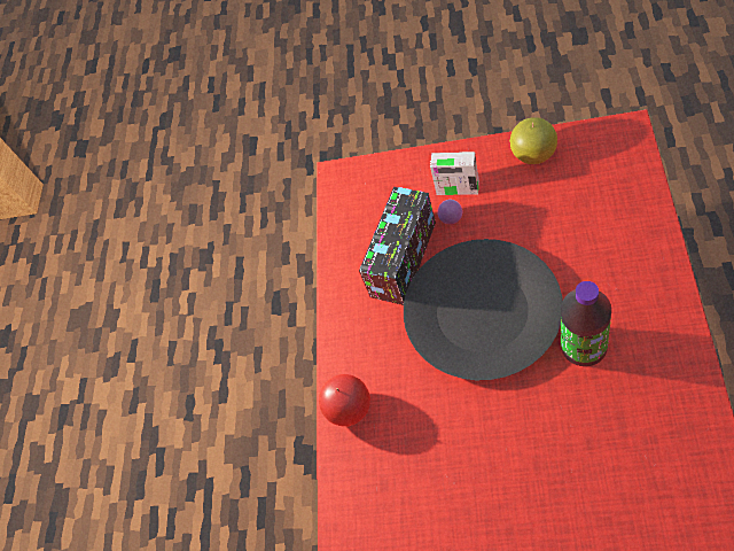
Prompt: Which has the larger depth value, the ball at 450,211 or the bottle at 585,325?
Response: That would be the ball.

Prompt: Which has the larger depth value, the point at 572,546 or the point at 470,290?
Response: That would be the point at 470,290.

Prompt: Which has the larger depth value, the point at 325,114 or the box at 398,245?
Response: That would be the point at 325,114.

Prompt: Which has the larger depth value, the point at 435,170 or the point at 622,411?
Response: That would be the point at 435,170.

